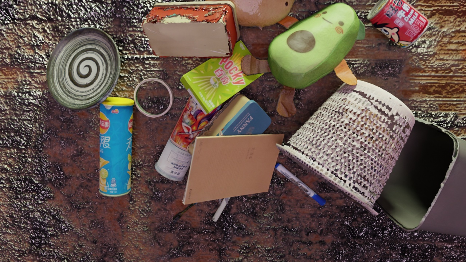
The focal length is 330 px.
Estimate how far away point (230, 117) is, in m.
0.659
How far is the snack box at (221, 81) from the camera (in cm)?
66.1
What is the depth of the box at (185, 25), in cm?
63.0
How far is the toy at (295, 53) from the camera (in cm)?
64.4
